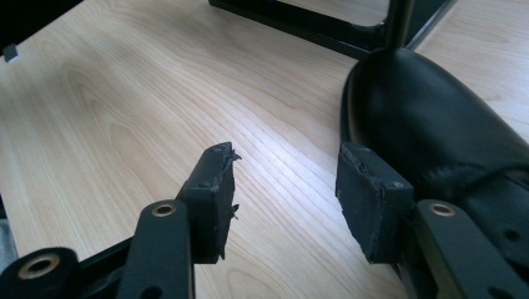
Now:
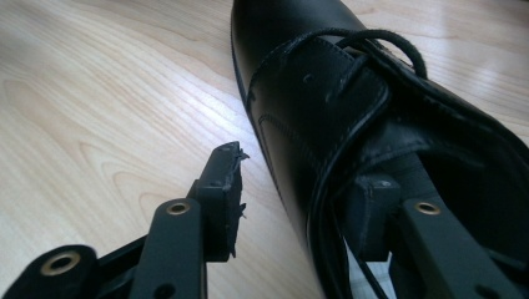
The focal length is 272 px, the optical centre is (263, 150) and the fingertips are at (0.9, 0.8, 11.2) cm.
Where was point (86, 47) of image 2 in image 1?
[186, 102]
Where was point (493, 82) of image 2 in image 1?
out of view
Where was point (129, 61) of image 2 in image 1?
[226, 121]
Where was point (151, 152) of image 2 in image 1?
[244, 224]
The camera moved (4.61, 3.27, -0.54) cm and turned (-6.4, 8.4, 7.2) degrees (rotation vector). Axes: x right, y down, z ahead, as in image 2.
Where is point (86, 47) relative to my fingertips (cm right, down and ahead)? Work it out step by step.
Same point in image 1: (186, 102)
Lens distortion: small
With the camera's turn undone = (186, 102) rotated by (6.4, -8.4, -7.2) degrees = (130, 80)
Parallax in x = 130 − 86 = 44 px
Pixels from centre = 130 − 263 = -133 px
Depth = (focal length × move right − pixels from centre × move ahead) ÷ parallax = (272 × 4.61 − (-133) × (-0.54)) ÷ 44 = (1253.92 − 71.82) ÷ 44 = 1182.1 ÷ 44 = 26.9 cm
Right of the camera ≈ -17.7 cm
Down from the camera ≈ -10.2 cm
From the fingertips = (right, down, depth) − fingertips = (-17.7, -10.2, 26.9) − (0.9, 0.8, 11.2) = (-18.6, -11.0, 15.7) cm
Between the fingers? no
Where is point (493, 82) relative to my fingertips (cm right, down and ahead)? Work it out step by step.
Same point in image 1: out of view, so can't triangulate
Depth ≈ 18.0 cm
Right of the camera ≈ 15.4 cm
Down from the camera ≈ -4.5 cm
From the fingertips = (right, down, depth) − fingertips = (15.4, -4.5, 18.0) − (0.9, 0.8, 11.2) = (14.5, -5.3, 6.8) cm
Between the fingers? no
